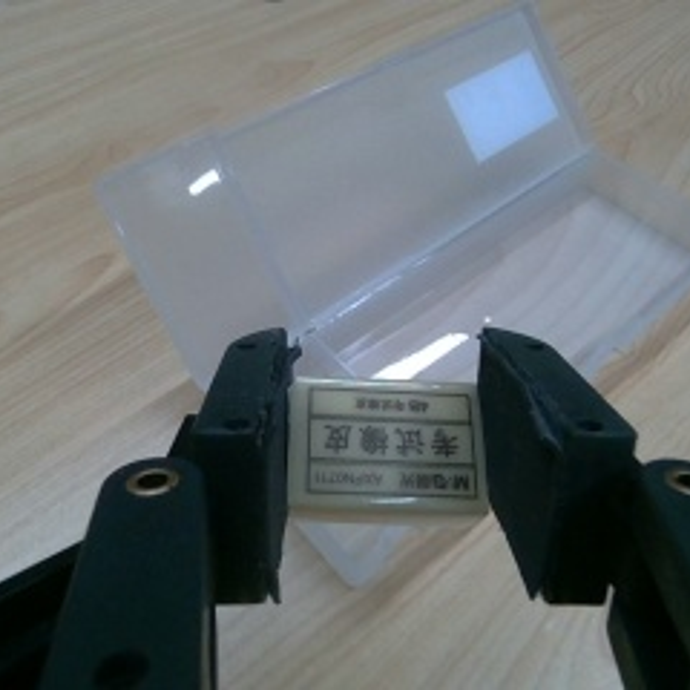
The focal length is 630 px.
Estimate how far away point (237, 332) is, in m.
0.204
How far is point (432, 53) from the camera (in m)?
0.247
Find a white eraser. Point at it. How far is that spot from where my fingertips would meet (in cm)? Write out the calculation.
Where the fingertips would meet: at (375, 386), depth ≈ 11.4 cm
White eraser: at (383, 435), depth ≈ 10.2 cm
Ahead = object depth - fingertip depth = 10.2 - 11.4 = -1.2 cm
Right of the fingertips ≈ 0.0 cm
Down from the fingertips ≈ 0.7 cm
Total distance = √(ahead² + right² + down²) = √((-1.2)² + 0.0² + 0.7²) = 1.4 cm
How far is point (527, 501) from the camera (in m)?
0.083
